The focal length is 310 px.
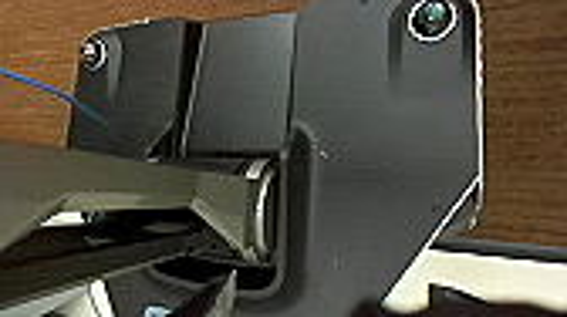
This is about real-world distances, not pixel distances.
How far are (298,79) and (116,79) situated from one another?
0.33m

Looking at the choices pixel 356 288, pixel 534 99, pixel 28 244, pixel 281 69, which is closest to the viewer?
pixel 28 244

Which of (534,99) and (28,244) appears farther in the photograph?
(534,99)

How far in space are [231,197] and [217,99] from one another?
0.780ft

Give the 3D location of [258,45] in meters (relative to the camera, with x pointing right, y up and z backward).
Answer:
(-0.039, 0.178, -0.480)

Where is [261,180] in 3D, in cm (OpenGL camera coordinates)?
(-2.3, -2.4, -33.6)

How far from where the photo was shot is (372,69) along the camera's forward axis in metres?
0.40

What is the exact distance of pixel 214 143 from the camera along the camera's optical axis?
0.48 m

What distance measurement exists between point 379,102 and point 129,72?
1.344ft

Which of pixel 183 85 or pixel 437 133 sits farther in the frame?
pixel 183 85

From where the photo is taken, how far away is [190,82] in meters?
0.50

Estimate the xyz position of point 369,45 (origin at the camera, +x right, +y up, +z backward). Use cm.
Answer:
(11.4, 14.9, -40.1)

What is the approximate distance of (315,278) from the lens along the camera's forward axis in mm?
392

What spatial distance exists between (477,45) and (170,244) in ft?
1.31

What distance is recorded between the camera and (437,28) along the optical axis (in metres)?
0.37

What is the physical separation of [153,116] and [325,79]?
28.0 cm

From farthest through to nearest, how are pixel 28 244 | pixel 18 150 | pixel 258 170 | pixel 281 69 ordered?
pixel 281 69 → pixel 258 170 → pixel 28 244 → pixel 18 150

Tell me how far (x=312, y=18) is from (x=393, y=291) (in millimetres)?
367

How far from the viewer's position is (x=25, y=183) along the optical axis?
0.485 feet

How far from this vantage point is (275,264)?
15.84 inches

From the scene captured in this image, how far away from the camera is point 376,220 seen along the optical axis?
0.39 meters

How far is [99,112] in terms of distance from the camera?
526 millimetres
